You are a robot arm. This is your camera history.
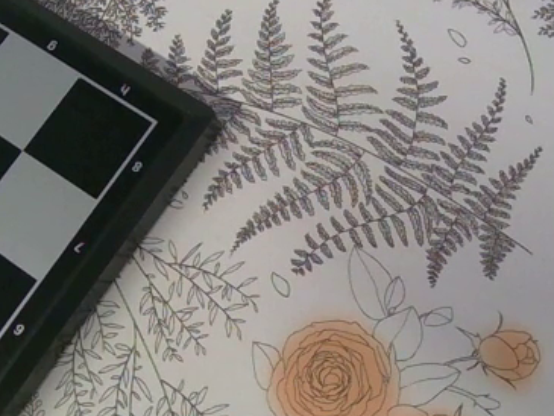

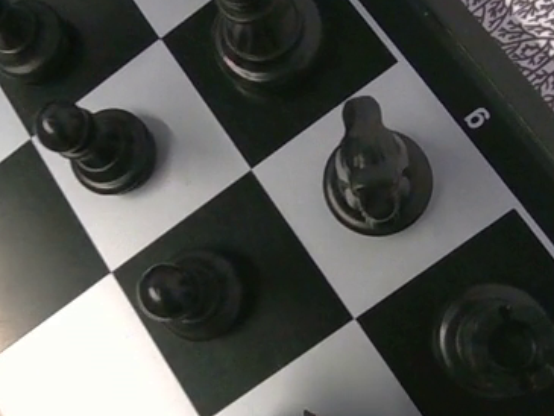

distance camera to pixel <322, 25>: 0.11 m
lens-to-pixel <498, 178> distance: 0.11 m
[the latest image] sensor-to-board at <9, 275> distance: 0.12 m
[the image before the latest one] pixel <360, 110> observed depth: 0.23 m
